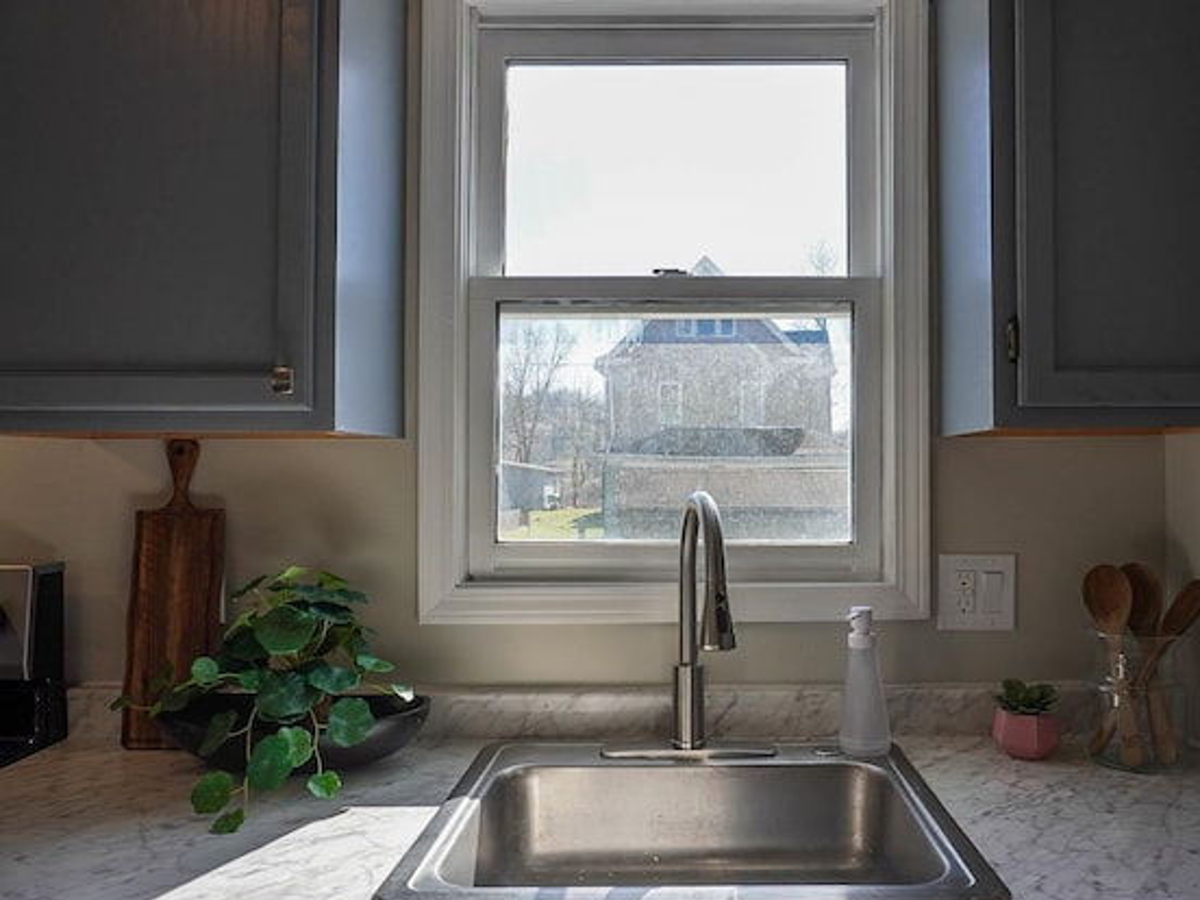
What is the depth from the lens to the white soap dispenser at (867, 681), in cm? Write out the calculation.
Edges: (865, 606), (864, 756)
True size parallel to the image plane ≈ 22.5 cm
Apparent size = √((865 - 864)² + (756 - 606)²) = 150 px
Focal length ≈ 890 px
Depth = focal length × true size / apparent size = 890 × 22.5 / 150 = 133.5 cm
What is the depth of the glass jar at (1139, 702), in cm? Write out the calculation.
Edges: (1141, 637), (1132, 771)
True size parallel to the image plane ≈ 19.4 cm
Apparent size = √((1141 - 1132)² + (771 - 637)²) = 134 px
Depth = focal length × true size / apparent size = 890 × 19.4 / 134 = 128.9 cm
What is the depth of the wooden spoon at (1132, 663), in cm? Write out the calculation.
Edges: (1137, 564), (1132, 770)
True size parallel to the image plane ≈ 31.7 cm
Apparent size = √((1137 - 1132)² + (770 - 564)²) = 206 px
Depth = focal length × true size / apparent size = 890 × 31.7 / 206 = 137.0 cm
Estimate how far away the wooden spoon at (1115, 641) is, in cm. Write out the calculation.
Edges: (1106, 563), (1122, 764)
True size parallel to the image plane ≈ 30.2 cm
Apparent size = √((1122 - 1106)² + (764 - 563)²) = 202 px
Depth = focal length × true size / apparent size = 890 × 30.2 / 202 = 133.1 cm
